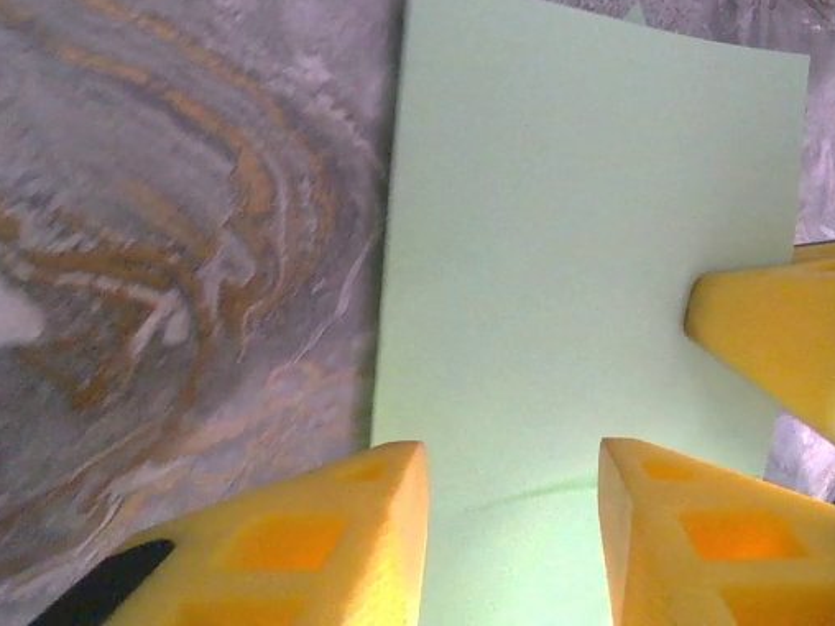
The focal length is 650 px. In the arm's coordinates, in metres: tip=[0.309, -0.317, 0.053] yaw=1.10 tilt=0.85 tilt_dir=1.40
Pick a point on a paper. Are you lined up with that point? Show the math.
Paper: at (589, 161)
Spot straight below the gripper: (358, 393)
Gap right in the picture ≈ 0.053 m
Gap up in the picture ≈ 0.039 m
Picture right, in the arm's axes = (cos(yaw), sin(yaw)) = (cos(1.10), sin(1.10)) = (0.454, 0.891)
Picture up, in the arm's axes = (-sin(yaw), cos(yaw)) = (-0.891, 0.454)
Move = gap right * picture right + gap up * picture up = 0.053 * (0.454, 0.891) + 0.039 * (-0.891, 0.454) = (-0.011, 0.065) m
New position = tip + move = (0.309, -0.317) + (-0.011, 0.065) = (0.298, -0.252) m
Length of the move = sqrt((-0.011)^2 + 0.065^2) = 0.066 m
Lined up (within 0.02 m)? 0.066 >= 0.02, so no
